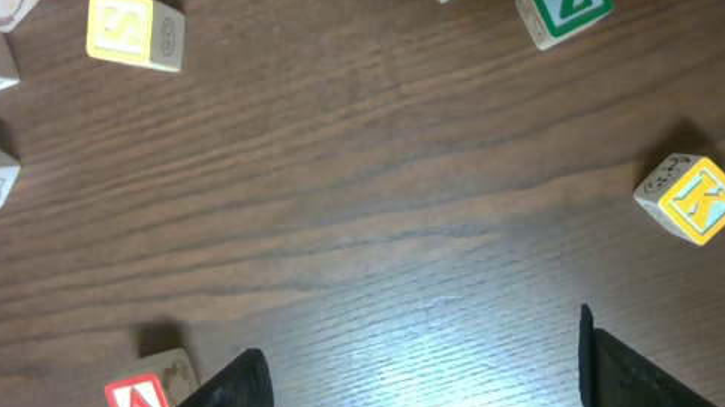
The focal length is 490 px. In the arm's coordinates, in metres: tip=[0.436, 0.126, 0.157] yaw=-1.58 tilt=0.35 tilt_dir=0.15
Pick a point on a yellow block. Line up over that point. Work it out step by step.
Yellow block: pixel (122, 12)
Where the gripper would land: (430, 243)
Error right in the picture ≈ -0.140 m
Error up in the picture ≈ 0.110 m
Picture right, in the arm's axes = (cos(yaw), sin(yaw)) = (cos(-1.58), sin(-1.58)) = (-0.009, -1.000)
Picture up, in the arm's axes = (-sin(yaw), cos(yaw)) = (1.000, -0.009)
Move = error right × picture right + error up × picture up = -0.140 × (-0.009, -1.000) + 0.110 × (1.000, -0.009) = (0.111, 0.139) m
New position = tip + move = (0.436, 0.126) + (0.111, 0.139) = (0.547, 0.265) m
Length of the move = √(0.111² + 0.139²) = 0.178 m
Already lined up (within 0.02 m)? 0.178 ≥ 0.02, so no
